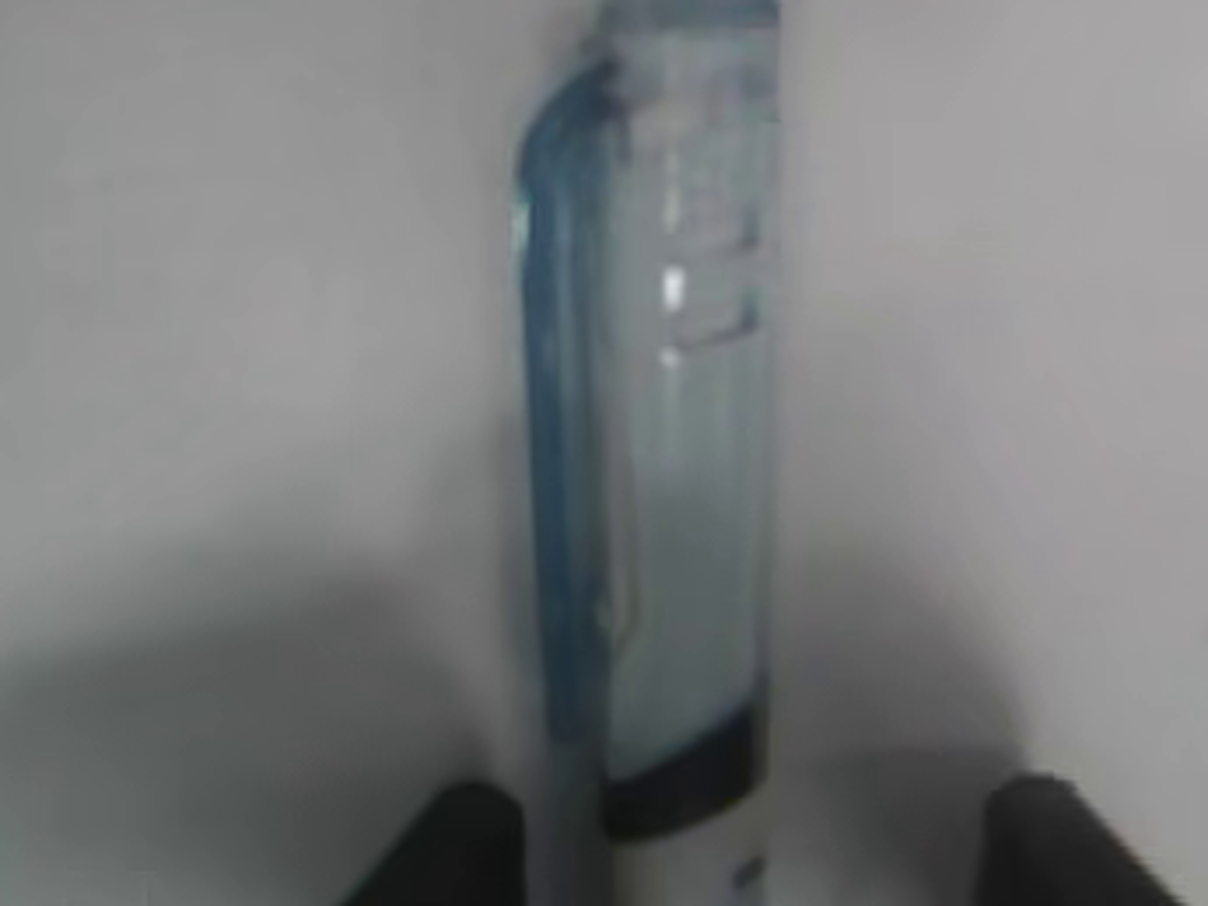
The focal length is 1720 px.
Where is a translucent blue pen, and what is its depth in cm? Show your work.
Location: (642, 215)
Endpoints: (537, 526), (768, 529)
Size in pixels = √((768 − 537)² + (529 − 526)²) = 231 px
Actual size ≈ 1.4 cm
Distance from the camera = focal length × actual size / size in pixels = 1720 × 1.4 / 231 = 10.4 cm
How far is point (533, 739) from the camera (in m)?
0.116
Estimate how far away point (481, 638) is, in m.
0.113
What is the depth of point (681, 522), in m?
0.102
